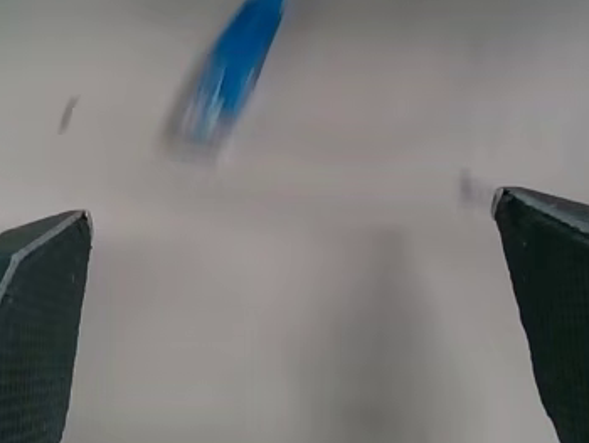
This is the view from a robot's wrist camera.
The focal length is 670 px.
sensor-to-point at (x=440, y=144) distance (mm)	134
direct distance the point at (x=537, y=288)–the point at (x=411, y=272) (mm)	33
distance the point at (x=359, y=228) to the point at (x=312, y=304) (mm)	17
